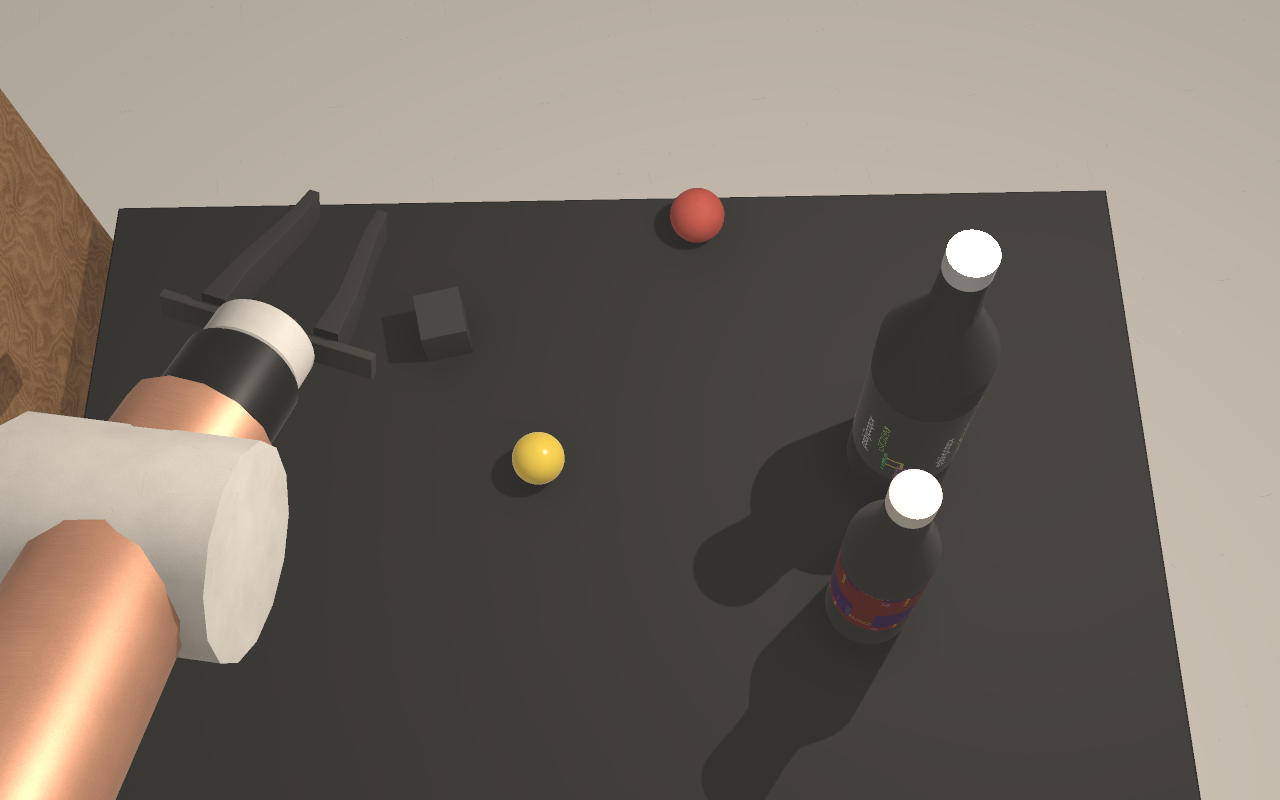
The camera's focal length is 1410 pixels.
Between pixel x=1249, y=99 and the ball at x=538, y=458, the more distant from the lens is pixel x=1249, y=99.
In this photo, of pixel x=354, y=596 and the bottle at x=886, y=560, the more distant one is pixel x=354, y=596.
Of pixel x=906, y=437 and pixel x=644, y=279, the shallower in depth is pixel x=906, y=437.
